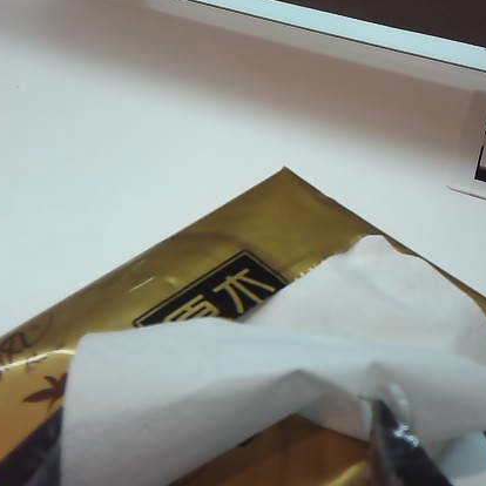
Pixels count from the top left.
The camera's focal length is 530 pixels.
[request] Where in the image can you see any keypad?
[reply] not in frame
[request] Locate a tissue and estimate the distance from the camera (centimetres).
[reply] x=284, y=373, 11 centimeters
